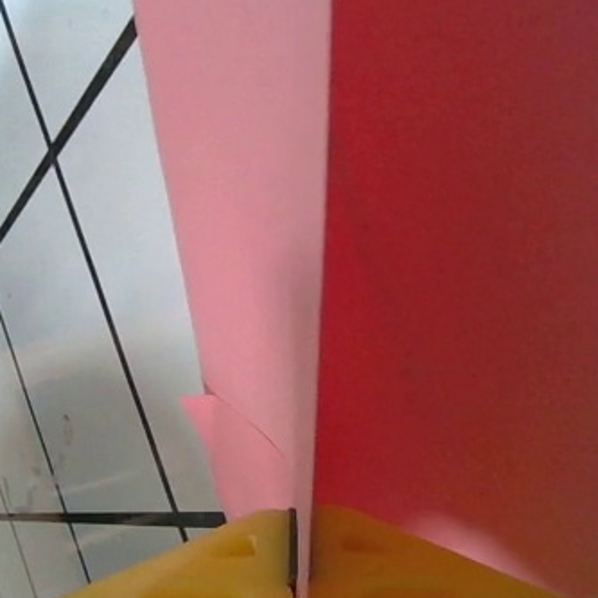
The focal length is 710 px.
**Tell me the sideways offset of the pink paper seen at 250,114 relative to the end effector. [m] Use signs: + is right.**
-0.008

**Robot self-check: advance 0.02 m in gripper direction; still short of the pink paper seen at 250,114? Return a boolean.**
true

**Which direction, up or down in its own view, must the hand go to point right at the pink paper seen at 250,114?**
up

